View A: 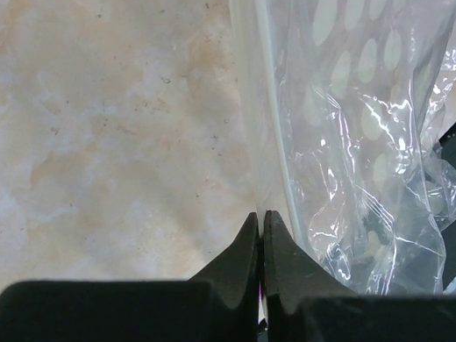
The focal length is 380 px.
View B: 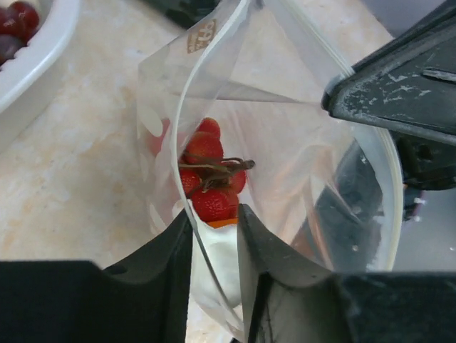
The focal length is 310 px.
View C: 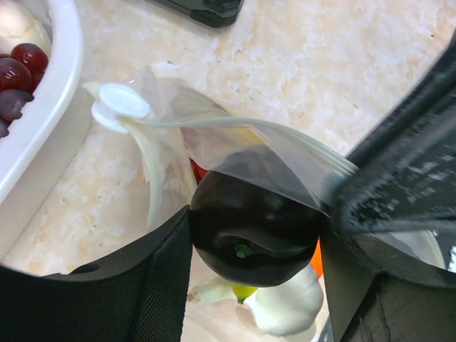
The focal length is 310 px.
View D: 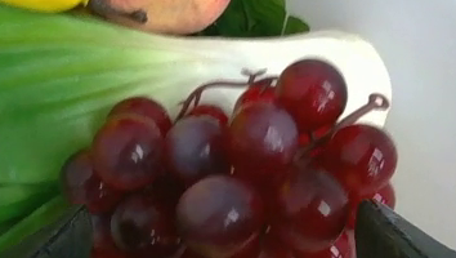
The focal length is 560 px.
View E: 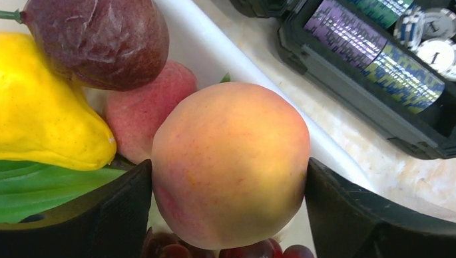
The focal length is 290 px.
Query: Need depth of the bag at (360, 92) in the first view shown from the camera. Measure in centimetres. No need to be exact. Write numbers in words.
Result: Twenty-nine centimetres.
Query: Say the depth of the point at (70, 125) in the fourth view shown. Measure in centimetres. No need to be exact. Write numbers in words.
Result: Seventeen centimetres.
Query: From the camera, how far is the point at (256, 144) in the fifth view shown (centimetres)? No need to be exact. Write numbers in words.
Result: Eleven centimetres.
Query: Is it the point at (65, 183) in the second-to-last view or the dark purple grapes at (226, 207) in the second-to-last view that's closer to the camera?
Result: The dark purple grapes at (226, 207) in the second-to-last view.
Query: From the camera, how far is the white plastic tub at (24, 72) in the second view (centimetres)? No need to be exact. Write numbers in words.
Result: Eighteen centimetres.
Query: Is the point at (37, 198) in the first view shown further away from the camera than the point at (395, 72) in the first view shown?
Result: No.
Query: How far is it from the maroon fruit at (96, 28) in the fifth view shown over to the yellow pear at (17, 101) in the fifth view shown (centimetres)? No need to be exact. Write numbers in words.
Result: Five centimetres.
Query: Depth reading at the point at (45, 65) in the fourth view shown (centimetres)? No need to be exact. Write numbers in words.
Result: Seventeen centimetres.
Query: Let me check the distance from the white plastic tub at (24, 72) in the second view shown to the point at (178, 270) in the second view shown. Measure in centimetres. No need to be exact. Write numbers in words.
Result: Seventeen centimetres.
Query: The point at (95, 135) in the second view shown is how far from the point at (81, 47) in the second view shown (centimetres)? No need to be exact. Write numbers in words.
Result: Eleven centimetres.
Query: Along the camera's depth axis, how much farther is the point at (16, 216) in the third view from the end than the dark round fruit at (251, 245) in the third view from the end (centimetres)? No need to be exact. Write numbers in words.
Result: Fourteen centimetres.
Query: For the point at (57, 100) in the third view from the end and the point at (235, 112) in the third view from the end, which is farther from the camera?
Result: The point at (235, 112) in the third view from the end.
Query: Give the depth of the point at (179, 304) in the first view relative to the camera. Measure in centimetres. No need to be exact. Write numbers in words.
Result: Three centimetres.
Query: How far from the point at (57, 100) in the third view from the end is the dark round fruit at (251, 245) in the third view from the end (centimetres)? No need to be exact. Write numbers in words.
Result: Fourteen centimetres.
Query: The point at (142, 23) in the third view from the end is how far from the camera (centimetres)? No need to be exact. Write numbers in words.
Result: Thirty-six centimetres.
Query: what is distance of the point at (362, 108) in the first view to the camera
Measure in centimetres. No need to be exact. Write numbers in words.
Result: Twenty-nine centimetres.
